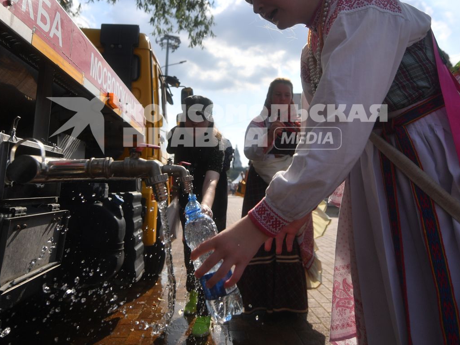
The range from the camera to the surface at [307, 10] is 46.0 inches.
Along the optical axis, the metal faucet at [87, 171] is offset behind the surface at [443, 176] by 8.7 inches.
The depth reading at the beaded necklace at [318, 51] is 45.5 inches.
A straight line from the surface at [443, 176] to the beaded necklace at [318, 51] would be 14.9 inches long.
